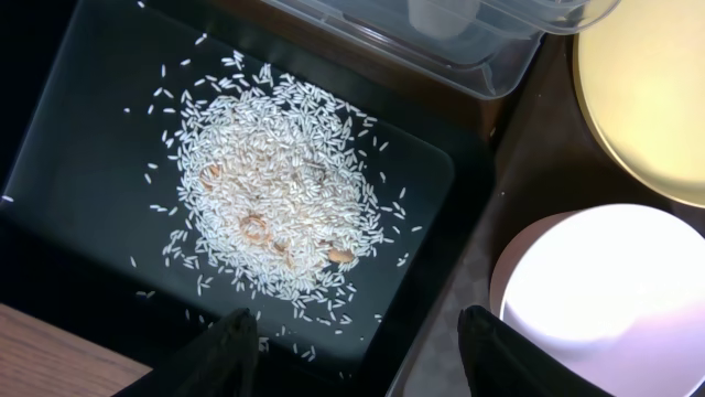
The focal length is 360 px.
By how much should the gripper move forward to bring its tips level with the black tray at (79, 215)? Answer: roughly 12.2 cm
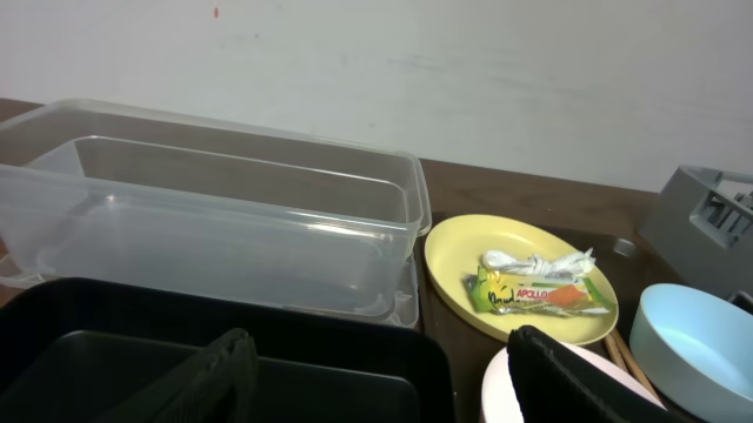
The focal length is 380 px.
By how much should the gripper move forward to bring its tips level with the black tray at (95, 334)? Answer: roughly 12.4 cm
